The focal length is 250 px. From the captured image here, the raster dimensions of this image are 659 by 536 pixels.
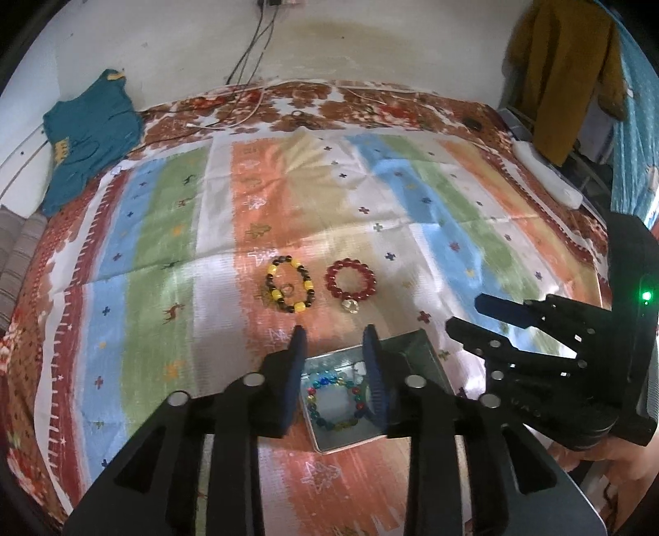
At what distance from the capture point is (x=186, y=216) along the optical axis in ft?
1.279

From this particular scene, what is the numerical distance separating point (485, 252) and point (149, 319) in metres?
0.579

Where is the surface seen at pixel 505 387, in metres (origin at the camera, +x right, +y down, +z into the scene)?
(0.084, 0.057, 0.094)

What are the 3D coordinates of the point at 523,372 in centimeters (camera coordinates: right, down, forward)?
(10.4, 5.5, 10.2)

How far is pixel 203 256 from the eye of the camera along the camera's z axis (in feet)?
1.128

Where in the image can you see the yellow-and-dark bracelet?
(290, 290)

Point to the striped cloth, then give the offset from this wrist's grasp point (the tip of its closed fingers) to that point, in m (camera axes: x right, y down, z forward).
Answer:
[173,214], offset (-0.296, -0.141, 0.260)

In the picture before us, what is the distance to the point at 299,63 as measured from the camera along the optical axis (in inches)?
28.07

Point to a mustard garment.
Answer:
(564, 70)

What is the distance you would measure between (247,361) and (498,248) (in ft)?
1.627

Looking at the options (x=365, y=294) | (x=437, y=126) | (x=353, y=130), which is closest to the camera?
(x=365, y=294)

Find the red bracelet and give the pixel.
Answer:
(351, 278)

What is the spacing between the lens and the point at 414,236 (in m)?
0.408

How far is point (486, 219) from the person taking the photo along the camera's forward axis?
0.498 m

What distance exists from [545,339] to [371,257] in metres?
0.356

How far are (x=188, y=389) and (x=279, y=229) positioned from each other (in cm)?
27.4

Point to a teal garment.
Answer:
(89, 136)

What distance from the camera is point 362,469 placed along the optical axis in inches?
7.97

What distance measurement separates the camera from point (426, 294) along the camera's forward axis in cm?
34.9

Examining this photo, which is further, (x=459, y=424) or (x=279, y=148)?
(x=279, y=148)

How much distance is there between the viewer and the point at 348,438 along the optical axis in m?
0.226

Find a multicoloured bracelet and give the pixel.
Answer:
[335,402]

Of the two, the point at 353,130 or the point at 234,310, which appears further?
the point at 353,130
